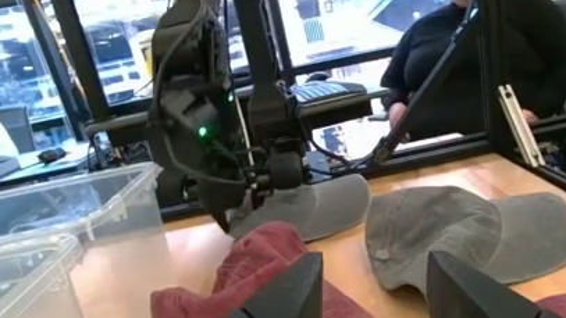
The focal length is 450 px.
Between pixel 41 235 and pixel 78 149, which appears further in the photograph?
pixel 78 149

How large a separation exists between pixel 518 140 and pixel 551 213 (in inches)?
11.64

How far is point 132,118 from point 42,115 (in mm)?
2712

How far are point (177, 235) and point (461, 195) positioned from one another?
0.436 metres

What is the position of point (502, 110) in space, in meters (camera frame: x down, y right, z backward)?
(-0.081, 0.360, -0.707)

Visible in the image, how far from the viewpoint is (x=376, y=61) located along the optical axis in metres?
3.471

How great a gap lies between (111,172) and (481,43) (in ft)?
1.857

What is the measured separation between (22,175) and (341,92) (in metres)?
1.424

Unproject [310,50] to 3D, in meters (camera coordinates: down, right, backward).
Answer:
(-0.816, 0.224, -3.486)

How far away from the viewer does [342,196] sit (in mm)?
591

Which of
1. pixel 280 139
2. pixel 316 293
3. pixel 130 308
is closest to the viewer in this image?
pixel 316 293

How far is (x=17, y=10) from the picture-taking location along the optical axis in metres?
3.401

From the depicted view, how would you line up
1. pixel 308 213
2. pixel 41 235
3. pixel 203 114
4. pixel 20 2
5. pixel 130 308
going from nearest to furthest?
pixel 41 235 < pixel 130 308 < pixel 203 114 < pixel 308 213 < pixel 20 2

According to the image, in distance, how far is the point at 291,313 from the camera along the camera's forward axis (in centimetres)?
7.0

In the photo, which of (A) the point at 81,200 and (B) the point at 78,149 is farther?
(B) the point at 78,149

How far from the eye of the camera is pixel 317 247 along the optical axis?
0.559 meters

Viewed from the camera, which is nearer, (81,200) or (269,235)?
(269,235)

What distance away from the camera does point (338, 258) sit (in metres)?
0.514

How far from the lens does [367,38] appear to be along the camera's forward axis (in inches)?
135.47

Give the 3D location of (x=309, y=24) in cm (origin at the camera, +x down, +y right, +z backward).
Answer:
(-100.2, 21.1, -345.1)

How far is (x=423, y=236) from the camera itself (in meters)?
0.460

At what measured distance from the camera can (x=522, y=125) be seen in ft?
2.207

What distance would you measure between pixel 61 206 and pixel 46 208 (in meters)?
0.017
